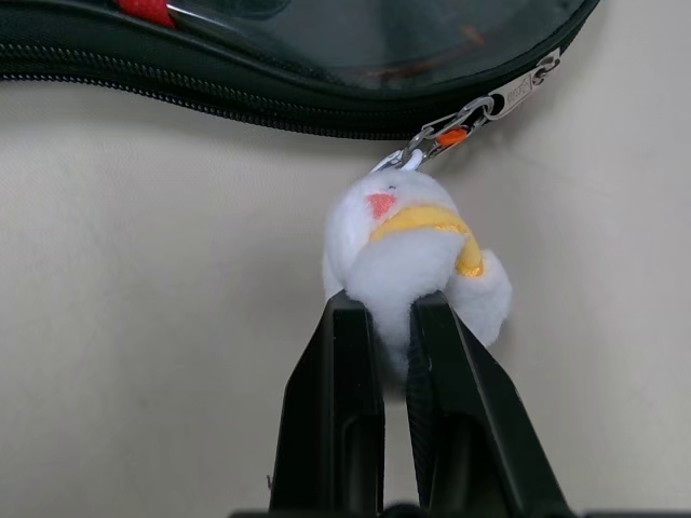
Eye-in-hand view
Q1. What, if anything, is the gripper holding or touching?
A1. A small white plush charm

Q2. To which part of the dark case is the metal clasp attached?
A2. The zipper pull

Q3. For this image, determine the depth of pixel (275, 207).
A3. About 0.116 m.

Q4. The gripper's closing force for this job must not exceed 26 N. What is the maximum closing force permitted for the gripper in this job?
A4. 26 N

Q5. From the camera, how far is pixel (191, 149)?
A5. About 0.112 m.

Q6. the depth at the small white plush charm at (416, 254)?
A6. About 0.081 m.

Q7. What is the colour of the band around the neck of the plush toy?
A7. Yellow

